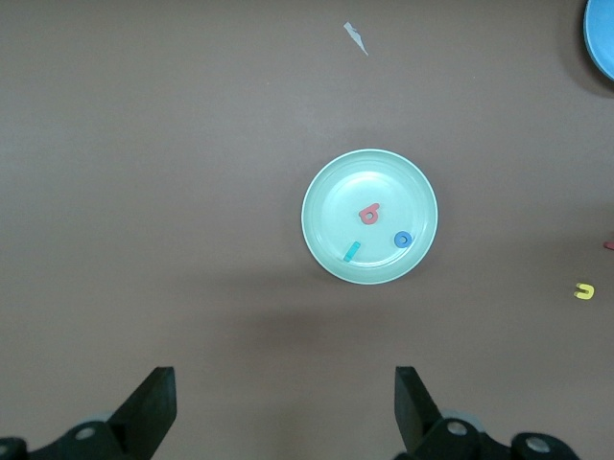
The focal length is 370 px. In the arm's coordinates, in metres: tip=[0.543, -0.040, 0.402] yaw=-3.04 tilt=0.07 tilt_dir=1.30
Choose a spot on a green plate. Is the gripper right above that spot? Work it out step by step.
Green plate: at (369, 205)
Where the gripper would land: (309, 237)
Gap right in the image ≈ 0.090 m
Gap up in the image ≈ 0.043 m
Image right, in the arm's axes = (cos(yaw), sin(yaw)) = (cos(-3.04), sin(-3.04)) = (-0.995, -0.101)
Image up, in the arm's axes = (-sin(yaw), cos(yaw)) = (0.101, -0.995)
Move = gap right × image right + gap up × image up = 0.090 × (-0.995, -0.101) + 0.043 × (0.101, -0.995) = (-0.085, -0.052) m
New position = tip + move = (0.543, -0.040) + (-0.085, -0.052) = (0.458, -0.092) m
Distance to move = √((-0.085)² + (-0.052)²) = 0.100 m
Lined up (within 0.02 m)? 0.100 ≥ 0.02, so no
